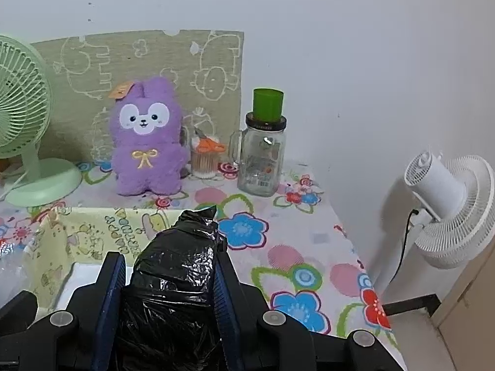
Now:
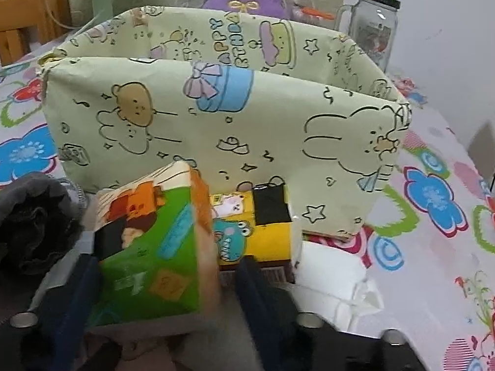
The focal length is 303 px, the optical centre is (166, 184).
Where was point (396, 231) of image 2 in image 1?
hidden
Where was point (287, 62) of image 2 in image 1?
hidden
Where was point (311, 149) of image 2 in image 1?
hidden
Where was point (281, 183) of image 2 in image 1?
hidden
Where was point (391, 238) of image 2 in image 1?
hidden
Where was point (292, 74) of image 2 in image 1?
hidden
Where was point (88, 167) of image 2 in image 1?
hidden
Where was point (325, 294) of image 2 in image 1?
out of view
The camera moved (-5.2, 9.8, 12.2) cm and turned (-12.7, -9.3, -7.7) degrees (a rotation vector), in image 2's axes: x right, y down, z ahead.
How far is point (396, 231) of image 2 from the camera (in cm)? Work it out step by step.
Match in image 1: hidden, so can't triangulate
Estimated depth ~ 17.2 cm
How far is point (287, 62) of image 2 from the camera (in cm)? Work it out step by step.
Match in image 1: hidden, so can't triangulate
Estimated depth ~ 23.7 cm
